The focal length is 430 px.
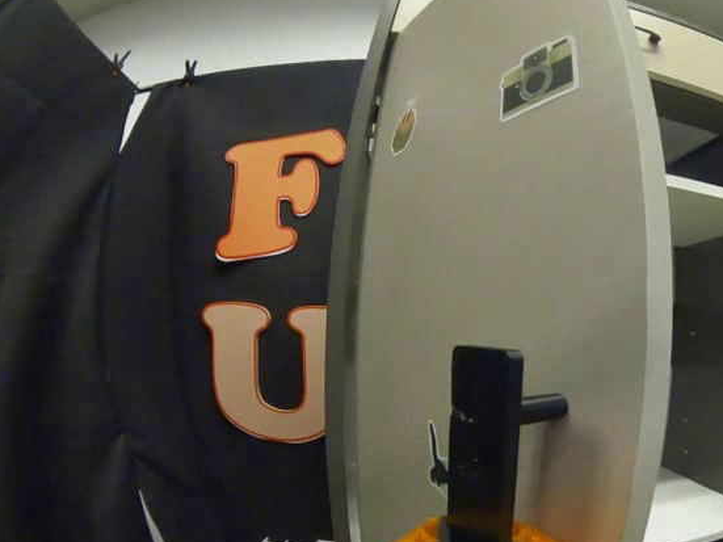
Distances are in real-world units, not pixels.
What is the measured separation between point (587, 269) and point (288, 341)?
2.444 feet

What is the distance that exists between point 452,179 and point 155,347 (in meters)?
0.857

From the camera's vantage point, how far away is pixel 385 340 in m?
0.269

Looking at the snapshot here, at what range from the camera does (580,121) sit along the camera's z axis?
123mm

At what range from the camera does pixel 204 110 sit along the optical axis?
0.936 m

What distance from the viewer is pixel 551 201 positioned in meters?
0.133

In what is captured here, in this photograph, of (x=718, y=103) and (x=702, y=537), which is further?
(x=718, y=103)

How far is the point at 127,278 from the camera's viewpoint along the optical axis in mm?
858

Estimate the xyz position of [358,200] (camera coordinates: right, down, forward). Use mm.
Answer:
(-4, -65, 341)

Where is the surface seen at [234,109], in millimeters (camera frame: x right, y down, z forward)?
(-330, -439, 926)

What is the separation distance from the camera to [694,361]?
492mm

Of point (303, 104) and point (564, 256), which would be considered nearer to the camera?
point (564, 256)

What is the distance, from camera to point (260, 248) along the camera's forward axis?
84.6 cm

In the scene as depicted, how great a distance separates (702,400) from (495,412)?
0.626m

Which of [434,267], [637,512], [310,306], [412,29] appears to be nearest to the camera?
[637,512]

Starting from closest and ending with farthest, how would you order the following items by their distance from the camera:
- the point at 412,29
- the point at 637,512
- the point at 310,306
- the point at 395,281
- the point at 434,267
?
1. the point at 637,512
2. the point at 434,267
3. the point at 395,281
4. the point at 412,29
5. the point at 310,306

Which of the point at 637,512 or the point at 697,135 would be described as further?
the point at 697,135

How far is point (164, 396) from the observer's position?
84.3cm

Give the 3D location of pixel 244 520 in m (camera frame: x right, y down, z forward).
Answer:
(-0.318, 0.627, 0.796)

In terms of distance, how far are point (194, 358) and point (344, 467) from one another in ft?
2.095

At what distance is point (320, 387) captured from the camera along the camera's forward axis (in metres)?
0.786

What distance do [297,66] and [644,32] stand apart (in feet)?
2.643

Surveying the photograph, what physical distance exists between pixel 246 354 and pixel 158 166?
554mm
